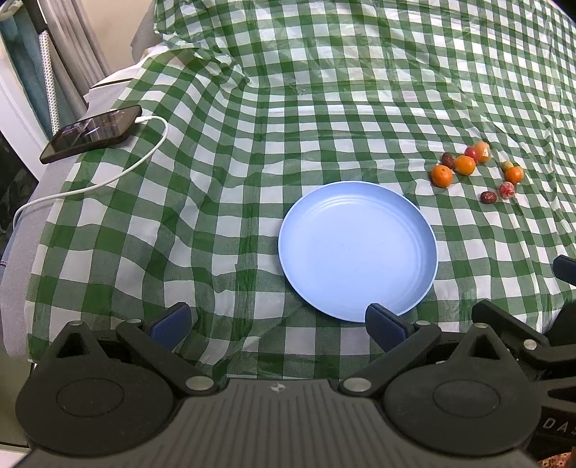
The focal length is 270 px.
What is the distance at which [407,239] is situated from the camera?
32.4 cm

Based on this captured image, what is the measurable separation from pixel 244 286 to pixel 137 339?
9.07 inches

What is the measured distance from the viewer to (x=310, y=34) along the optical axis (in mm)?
473

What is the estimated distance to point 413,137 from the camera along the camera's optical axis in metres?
0.441

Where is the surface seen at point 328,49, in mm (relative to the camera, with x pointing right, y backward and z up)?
(111, -489, 432)

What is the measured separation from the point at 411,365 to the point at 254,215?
1.057 ft

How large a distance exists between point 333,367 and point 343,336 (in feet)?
0.122

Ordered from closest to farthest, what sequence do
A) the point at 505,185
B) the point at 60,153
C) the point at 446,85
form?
1. the point at 60,153
2. the point at 505,185
3. the point at 446,85

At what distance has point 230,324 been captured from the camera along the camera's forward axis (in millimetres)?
283

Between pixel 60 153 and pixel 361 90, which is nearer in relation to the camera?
pixel 60 153

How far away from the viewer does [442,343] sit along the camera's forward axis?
3.06 inches

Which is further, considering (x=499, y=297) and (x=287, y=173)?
(x=287, y=173)

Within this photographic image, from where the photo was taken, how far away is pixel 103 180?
9.67 inches

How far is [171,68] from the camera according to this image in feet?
1.267

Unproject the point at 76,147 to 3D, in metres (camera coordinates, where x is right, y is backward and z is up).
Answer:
(-0.261, -0.253, 0.118)

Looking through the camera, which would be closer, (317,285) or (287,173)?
(317,285)

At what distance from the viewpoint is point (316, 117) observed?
494 millimetres

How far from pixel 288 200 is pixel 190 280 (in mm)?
185

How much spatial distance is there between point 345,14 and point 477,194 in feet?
1.592

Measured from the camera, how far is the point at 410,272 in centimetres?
29.9

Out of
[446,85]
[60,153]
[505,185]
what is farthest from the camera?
[446,85]

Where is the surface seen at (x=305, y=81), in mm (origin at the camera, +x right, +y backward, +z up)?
(58, -533, 359)

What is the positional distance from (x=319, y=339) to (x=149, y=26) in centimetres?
78.8
